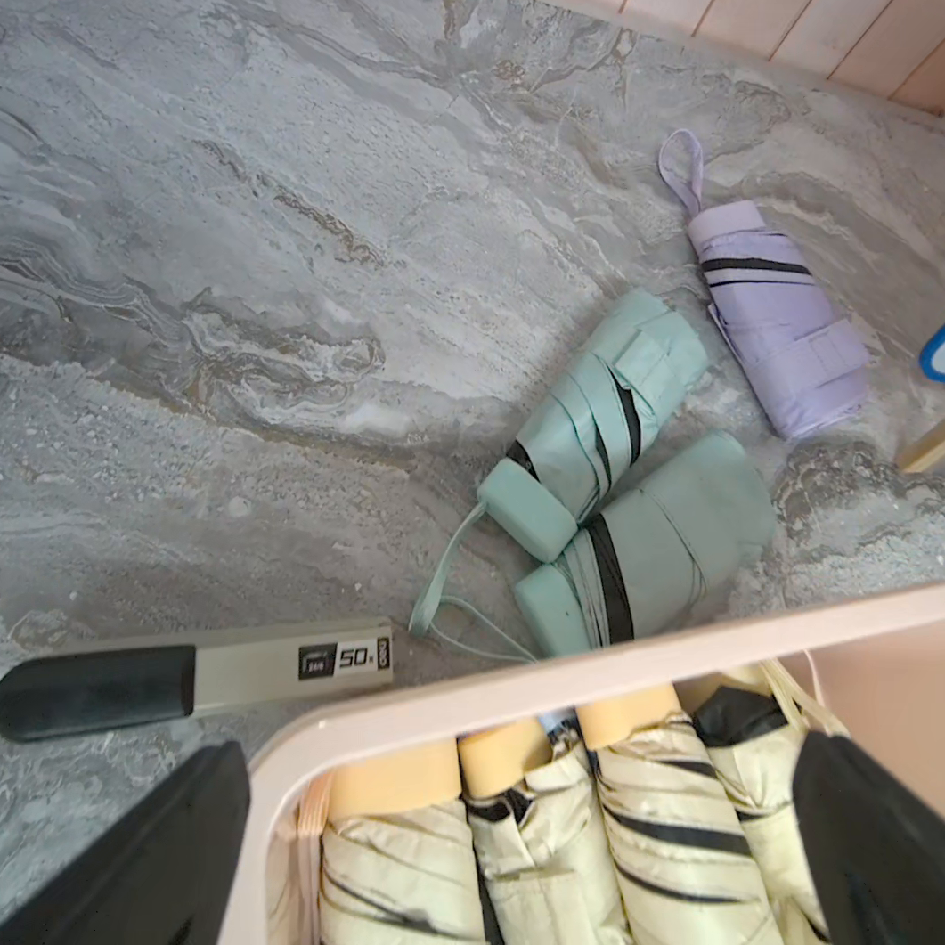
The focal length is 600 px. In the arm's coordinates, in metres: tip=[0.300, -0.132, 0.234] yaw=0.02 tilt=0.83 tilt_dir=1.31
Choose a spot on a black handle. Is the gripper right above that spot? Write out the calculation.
Black handle: pixel (101, 693)
Spot straight below the gripper: (440, 708)
Error right in the picture: about -0.110 m
Error up in the picture: about 0.000 m
Picture right, in the arm's axes = (cos(yaw), sin(yaw)) = (cos(0.02), sin(0.02)) = (1.000, 0.020)
Picture up, in the arm's axes = (-sin(yaw), cos(yaw)) = (-0.020, 1.000)
Move = error right * picture right + error up * picture up = -0.110 * (1.000, 0.020) + 0.000 * (-0.020, 1.000) = (-0.110, -0.002) m
Goal = tip + move = (0.300, -0.132) + (-0.110, -0.002) = (0.190, -0.134) m
Distance to move = sqrt((-0.110)^2 + (-0.002)^2) = 0.110 m
Lined up (within 0.02 m)? 0.110 >= 0.02, so no
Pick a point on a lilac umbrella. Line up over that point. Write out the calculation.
Lilac umbrella: pixel (783, 320)
Spot straight below the gripper: (440, 708)
Error right in the picture: about 0.229 m
Error up in the picture: about 0.195 m
Picture right, in the arm's axes = (cos(yaw), sin(yaw)) = (cos(0.02), sin(0.02)) = (1.000, 0.020)
Picture up, in the arm's axes = (-sin(yaw), cos(yaw)) = (-0.020, 1.000)
Move = error right * picture right + error up * picture up = 0.229 * (1.000, 0.020) + 0.195 * (-0.020, 1.000) = (0.225, 0.200) m
Goal = tip + move = (0.300, -0.132) + (0.225, 0.200) = (0.525, 0.068) m
Distance to move = sqrt(0.225^2 + 0.200^2) = 0.301 m
Lined up to begin with (within 0.02 m)? 0.301 >= 0.02, so no
